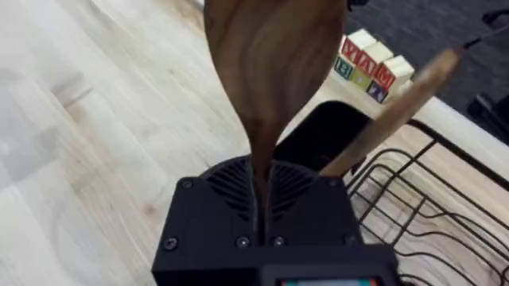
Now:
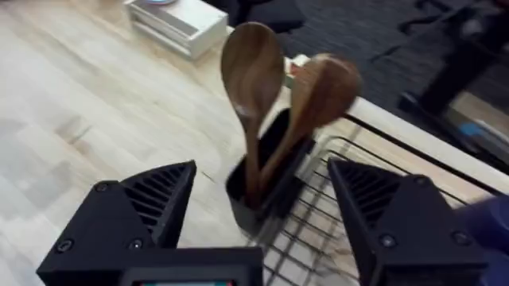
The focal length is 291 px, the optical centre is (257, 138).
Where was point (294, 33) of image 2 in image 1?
[355, 12]
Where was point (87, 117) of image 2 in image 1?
[89, 77]
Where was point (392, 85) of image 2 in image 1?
[463, 85]
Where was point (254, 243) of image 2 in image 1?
hidden
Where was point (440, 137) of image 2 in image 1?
out of view
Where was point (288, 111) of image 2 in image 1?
[329, 105]
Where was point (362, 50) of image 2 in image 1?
[432, 40]
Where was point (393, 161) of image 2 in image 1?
[467, 191]
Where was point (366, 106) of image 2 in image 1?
[439, 109]
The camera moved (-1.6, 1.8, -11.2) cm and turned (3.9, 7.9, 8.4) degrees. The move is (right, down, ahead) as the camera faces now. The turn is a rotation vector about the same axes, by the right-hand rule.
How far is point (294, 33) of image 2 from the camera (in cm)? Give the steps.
Same point in image 1: (355, 12)
Lens distortion: small
Corrected for the turn = (355, 12) rotated by (-3.9, -7.9, -8.4) degrees = (294, 29)
Shift in y = 29 - 33 = -4 px, too small to triangulate
Depth by eye ≈ 205.1 cm
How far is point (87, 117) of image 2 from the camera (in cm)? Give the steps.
Same point in image 1: (89, 77)
Lens distortion: small
Corrected for the turn = (89, 77) rotated by (-3.9, -7.9, -8.4) degrees = (26, 123)
Shift in x = 26 - 87 = -61 px
Pixels from centre = 26 - 257 = -231 px
Depth = (focal length · move right - pixels from centre · move ahead) / shift = (291 · (-1.6) - (-231) · (-11.2)) / (-61) = (-465.6 - 2587.2) / (-61) = -3052.8 / (-61) = 50.0 cm
